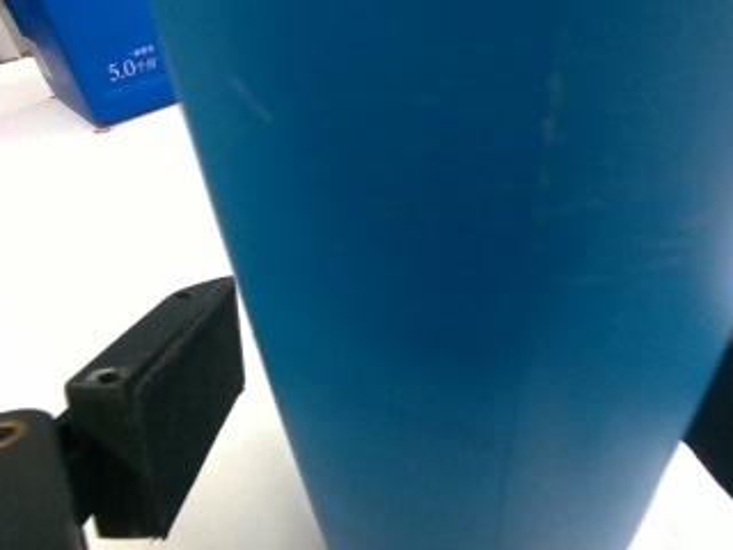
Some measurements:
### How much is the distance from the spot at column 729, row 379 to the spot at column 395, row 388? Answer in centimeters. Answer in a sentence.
The Euclidean distance from the spot at column 729, row 379 to the spot at column 395, row 388 measures 5 cm.

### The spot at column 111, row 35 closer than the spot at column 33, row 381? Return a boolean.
False

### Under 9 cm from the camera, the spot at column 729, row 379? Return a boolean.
True

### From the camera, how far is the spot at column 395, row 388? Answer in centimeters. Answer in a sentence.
Judging by eye, the spot at column 395, row 388 is 5 cm from the camera.

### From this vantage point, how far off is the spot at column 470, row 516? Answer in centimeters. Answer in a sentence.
The camera depth at the spot at column 470, row 516 is 6 cm.

